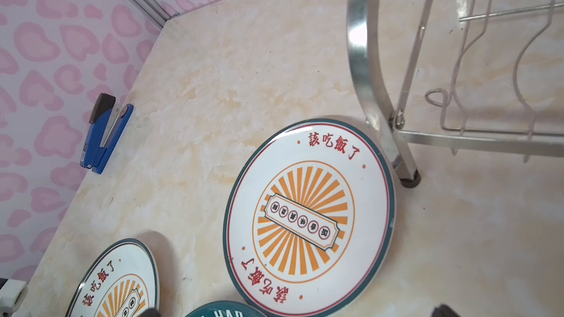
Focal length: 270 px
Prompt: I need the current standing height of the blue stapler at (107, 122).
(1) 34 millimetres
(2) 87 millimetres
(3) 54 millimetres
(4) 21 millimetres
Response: 3

